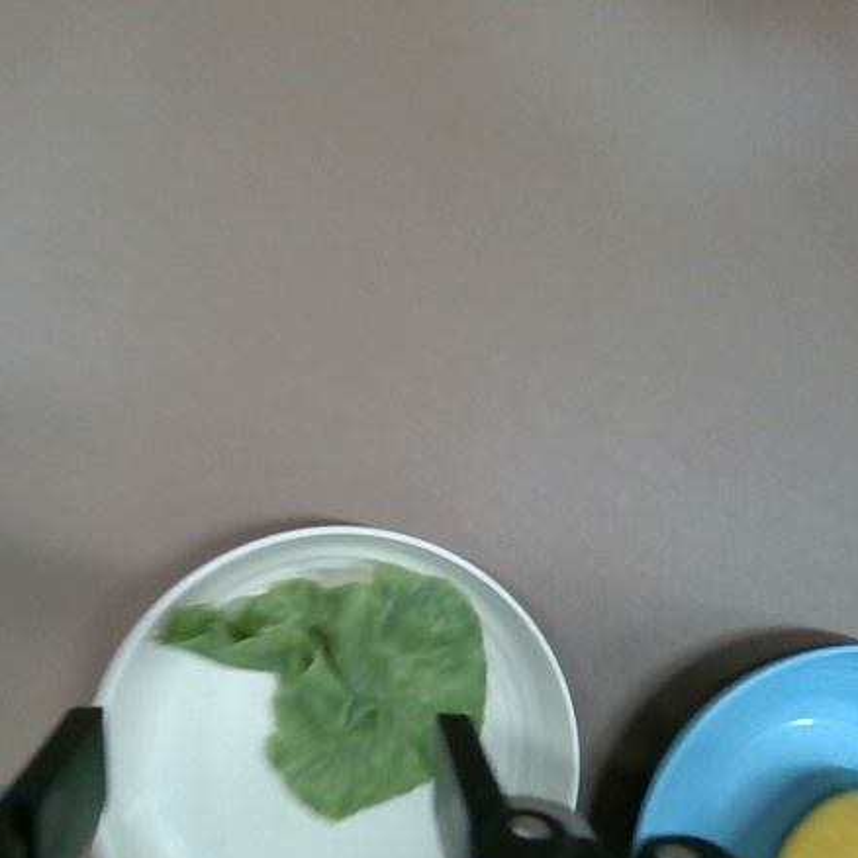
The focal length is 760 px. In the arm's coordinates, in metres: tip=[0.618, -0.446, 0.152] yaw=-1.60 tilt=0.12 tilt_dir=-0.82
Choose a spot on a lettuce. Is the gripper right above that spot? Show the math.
Lettuce: pixel (361, 676)
Where the gripper would land: (263, 634)
Error right in the picture ≈ 0.039 m
Error up in the picture ≈ -0.018 m
Picture right, in the arm's axes = (cos(yaw), sin(yaw)) = (cos(-1.60), sin(-1.60)) = (-0.029, -1.000)
Picture up, in the arm's axes = (-sin(yaw), cos(yaw)) = (1.000, -0.029)
Move = error right · picture right + error up · picture up = 0.039 · (-0.029, -1.000) + (-0.018) · (1.000, -0.029) = (-0.019, -0.038) m
Goal = tip + move = (0.618, -0.446) + (-0.019, -0.038) = (0.599, -0.484) m
Distance to move = √((-0.019)² + (-0.038)²) = 0.042 m
Lined up (within 0.02 m)? 0.042 ≥ 0.02, so no
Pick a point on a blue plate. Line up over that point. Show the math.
Blue plate: pixel (723, 766)
Where the gripper would land: (263, 634)
Error right in the picture ≈ 0.190 m
Error up in the picture ≈ -0.062 m
Picture right, in the arm's axes = (cos(yaw), sin(yaw)) = (cos(-1.60), sin(-1.60)) = (-0.029, -1.000)
Picture up, in the arm's axes = (-sin(yaw), cos(yaw)) = (1.000, -0.029)
Move = error right · picture right + error up · picture up = 0.190 · (-0.029, -1.000) + (-0.062) · (1.000, -0.029) = (-0.068, -0.188) m
Goal = tip + move = (0.618, -0.446) + (-0.068, -0.188) = (0.550, -0.634) m
Distance to move = √((-0.068)² + (-0.188)²) = 0.200 m
Lined up to begin with (within 0.02 m)? 0.200 ≥ 0.02, so no
